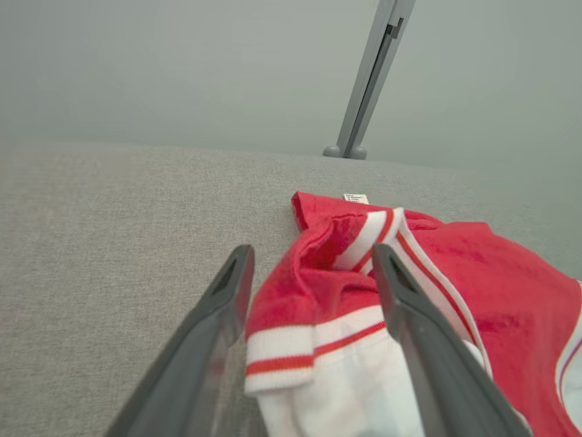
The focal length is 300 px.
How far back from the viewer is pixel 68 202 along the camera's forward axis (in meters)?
0.251

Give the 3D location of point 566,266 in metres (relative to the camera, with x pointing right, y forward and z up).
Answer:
(0.297, 0.285, -0.052)

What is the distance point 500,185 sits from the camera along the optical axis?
1.378 ft

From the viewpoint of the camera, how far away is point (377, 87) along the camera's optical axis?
620 millimetres

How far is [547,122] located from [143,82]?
0.959 metres

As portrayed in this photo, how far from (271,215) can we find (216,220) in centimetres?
4.8

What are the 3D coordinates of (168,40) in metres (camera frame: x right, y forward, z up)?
(-0.195, 0.504, 0.287)

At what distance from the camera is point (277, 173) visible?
339 mm

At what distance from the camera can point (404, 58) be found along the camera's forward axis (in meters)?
0.587

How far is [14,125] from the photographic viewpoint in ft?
1.805

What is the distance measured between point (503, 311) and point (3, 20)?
0.707 metres

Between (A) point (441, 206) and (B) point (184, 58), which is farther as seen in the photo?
(B) point (184, 58)

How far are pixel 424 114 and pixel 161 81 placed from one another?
551mm

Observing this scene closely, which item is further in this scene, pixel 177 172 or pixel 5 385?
pixel 177 172

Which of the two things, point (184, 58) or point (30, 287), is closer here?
point (30, 287)

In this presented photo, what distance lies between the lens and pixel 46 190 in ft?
0.856

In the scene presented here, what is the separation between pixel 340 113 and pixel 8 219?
564mm

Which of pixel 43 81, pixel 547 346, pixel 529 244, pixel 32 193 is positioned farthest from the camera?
pixel 43 81

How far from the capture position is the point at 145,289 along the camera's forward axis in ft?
0.650

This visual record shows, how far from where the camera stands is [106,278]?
0.201 m

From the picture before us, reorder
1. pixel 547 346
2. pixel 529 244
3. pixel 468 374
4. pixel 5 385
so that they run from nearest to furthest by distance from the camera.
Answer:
1. pixel 468 374
2. pixel 5 385
3. pixel 547 346
4. pixel 529 244

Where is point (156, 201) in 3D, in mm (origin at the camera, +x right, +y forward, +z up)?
(-114, 266, 14)

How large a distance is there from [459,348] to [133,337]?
17.4 cm
